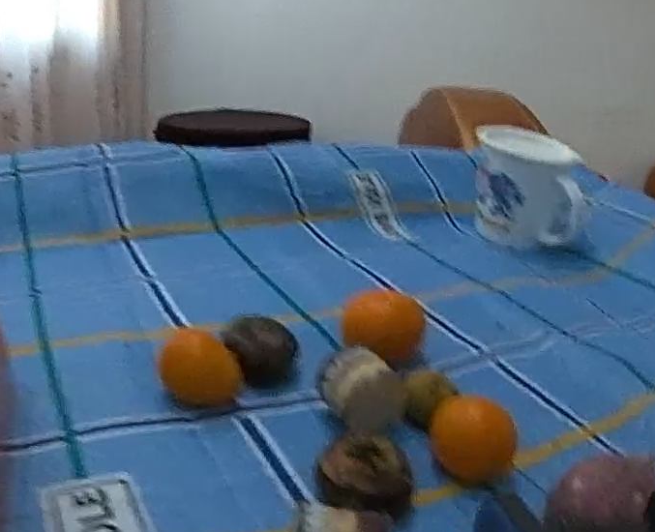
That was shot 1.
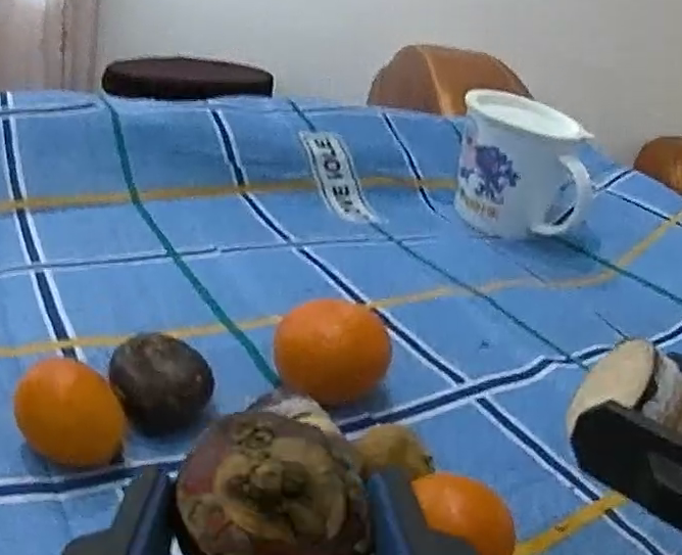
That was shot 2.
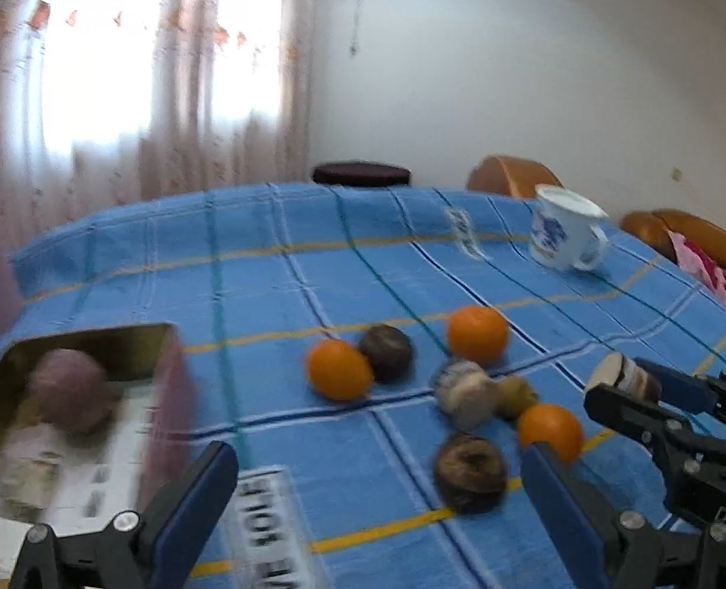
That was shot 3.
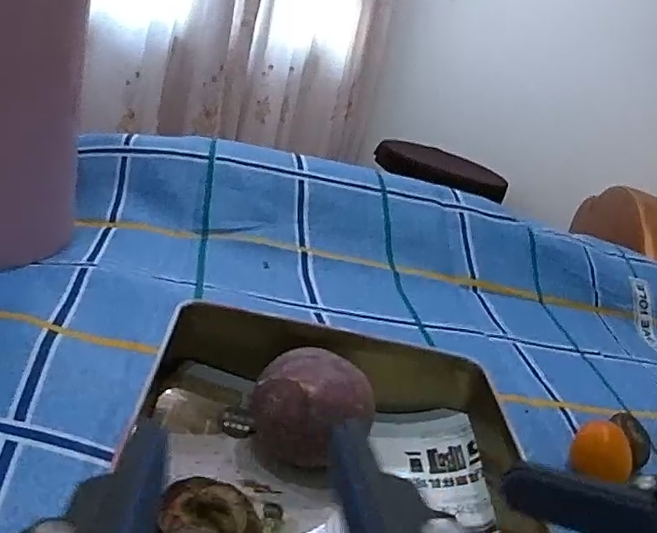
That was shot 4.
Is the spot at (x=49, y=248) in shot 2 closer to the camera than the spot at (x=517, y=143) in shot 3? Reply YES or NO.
YES
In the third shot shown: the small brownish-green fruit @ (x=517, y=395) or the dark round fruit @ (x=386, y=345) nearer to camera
the small brownish-green fruit
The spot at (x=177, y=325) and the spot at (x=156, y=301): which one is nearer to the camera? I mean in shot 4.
the spot at (x=177, y=325)
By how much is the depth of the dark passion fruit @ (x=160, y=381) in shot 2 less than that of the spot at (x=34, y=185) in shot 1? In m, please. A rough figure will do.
0.23 m
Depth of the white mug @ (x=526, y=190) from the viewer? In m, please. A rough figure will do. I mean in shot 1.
roughly 0.51 m
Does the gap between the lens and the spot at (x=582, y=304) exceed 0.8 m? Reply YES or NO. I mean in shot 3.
NO
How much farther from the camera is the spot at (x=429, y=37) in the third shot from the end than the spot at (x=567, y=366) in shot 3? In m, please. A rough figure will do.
2.17 m
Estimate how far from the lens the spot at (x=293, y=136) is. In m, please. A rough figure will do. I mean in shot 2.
roughly 0.47 m
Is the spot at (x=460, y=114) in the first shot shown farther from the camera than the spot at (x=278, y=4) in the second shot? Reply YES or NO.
NO
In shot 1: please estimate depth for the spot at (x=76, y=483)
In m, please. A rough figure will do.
roughly 0.20 m
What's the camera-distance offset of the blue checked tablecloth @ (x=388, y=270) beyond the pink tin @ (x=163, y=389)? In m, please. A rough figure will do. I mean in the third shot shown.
roughly 0.23 m
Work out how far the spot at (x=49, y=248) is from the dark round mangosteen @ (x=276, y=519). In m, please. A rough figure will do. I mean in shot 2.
roughly 0.27 m
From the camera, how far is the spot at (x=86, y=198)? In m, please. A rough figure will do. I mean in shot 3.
roughly 0.90 m
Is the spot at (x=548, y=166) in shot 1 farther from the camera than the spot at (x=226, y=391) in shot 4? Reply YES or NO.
YES
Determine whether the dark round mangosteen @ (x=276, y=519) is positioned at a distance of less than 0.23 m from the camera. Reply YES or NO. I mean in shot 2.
YES
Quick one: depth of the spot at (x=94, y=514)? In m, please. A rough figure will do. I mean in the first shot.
roughly 0.19 m
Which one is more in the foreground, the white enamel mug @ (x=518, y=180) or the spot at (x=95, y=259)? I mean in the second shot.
the spot at (x=95, y=259)
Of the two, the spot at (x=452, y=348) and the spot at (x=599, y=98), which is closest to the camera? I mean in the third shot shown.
the spot at (x=452, y=348)
